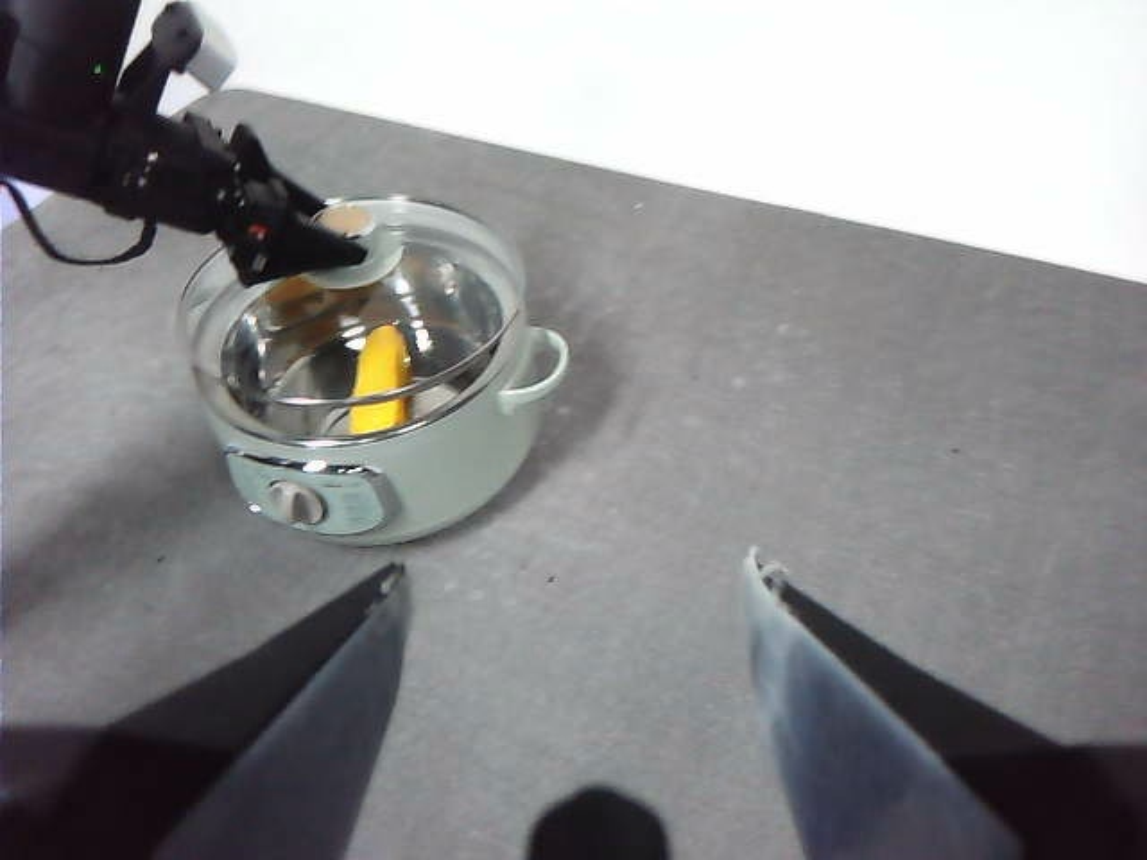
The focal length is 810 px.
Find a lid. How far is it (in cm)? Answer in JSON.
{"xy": [296, 353], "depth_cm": 64.7}
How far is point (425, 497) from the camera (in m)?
0.561
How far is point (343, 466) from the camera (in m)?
0.522
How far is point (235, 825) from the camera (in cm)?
7.5
